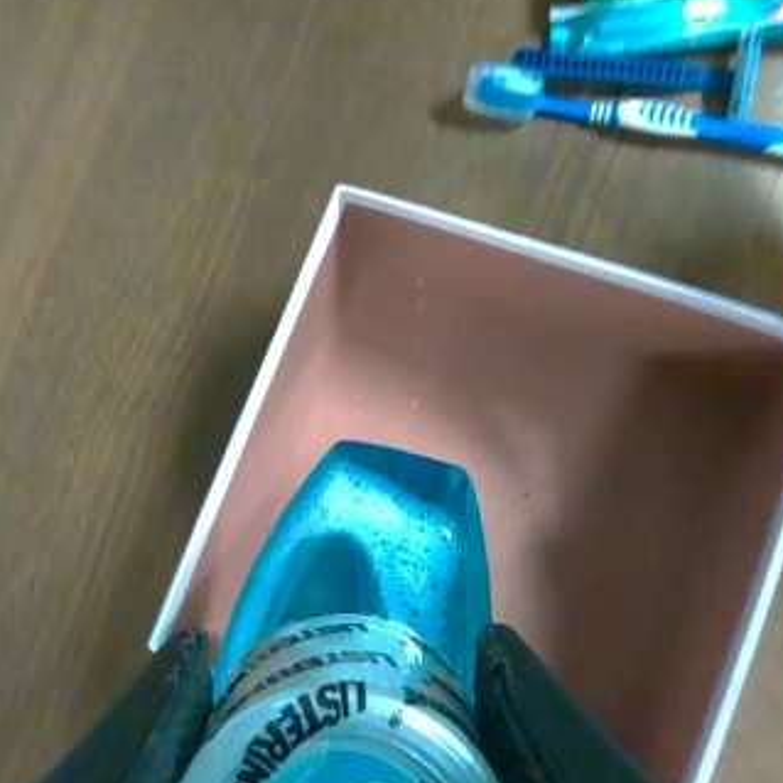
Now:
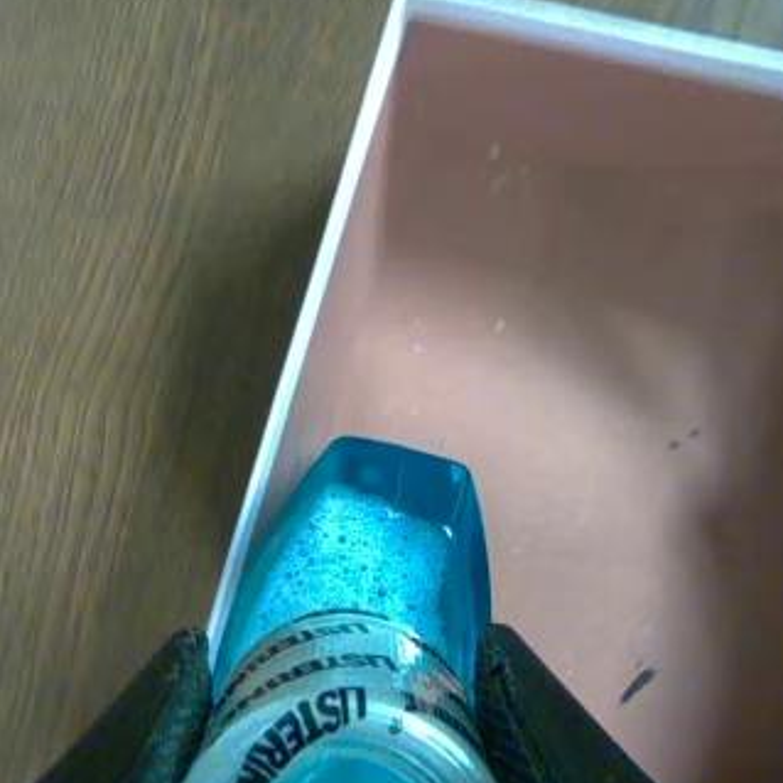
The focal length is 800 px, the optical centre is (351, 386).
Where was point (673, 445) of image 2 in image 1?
[526, 495]
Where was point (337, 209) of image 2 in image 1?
[288, 314]
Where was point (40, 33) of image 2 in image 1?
[125, 180]
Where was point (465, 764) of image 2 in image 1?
on the gripper
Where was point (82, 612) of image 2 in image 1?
[104, 582]
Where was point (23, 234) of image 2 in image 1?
[96, 314]
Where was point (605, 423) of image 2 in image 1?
[480, 475]
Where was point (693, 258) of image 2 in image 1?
[548, 366]
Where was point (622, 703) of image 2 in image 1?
hidden
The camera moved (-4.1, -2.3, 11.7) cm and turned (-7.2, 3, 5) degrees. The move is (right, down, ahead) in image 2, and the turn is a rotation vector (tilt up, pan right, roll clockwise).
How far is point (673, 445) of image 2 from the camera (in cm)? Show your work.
Match in image 1: (526, 495)
Lens distortion: small
Without the rotation = (526, 495) rotated by (7.2, -3, -5) degrees = (486, 380)
Shift in x = 486 - 673 = -187 px
Pixels from centre = 486 - 351 = 135 px
Depth = (focal length * move right - pixels from centre * move ahead) / shift = (800 * (-4.1) - 135 * 11.7) / (-187) = (-3280 - 1579.5) / (-187) = -4859.5 / (-187) = 26.0 cm
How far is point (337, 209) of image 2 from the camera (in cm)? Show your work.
Match in image 1: (288, 314)
Lens distortion: small
Without the rotation = (288, 314) rotated by (7.2, -3, -5) degrees = (233, 218)
Shift in x = 233 - 337 = -104 px
Pixels from centre = 233 - 351 = -118 px
Depth = (focal length * move right - pixels from centre * move ahead) / shift = (800 * (-4.1) - (-118) * 11.7) / (-104) = (-3280 - (-1380.6)) / (-104) = -1899.4 / (-104) = 18.3 cm
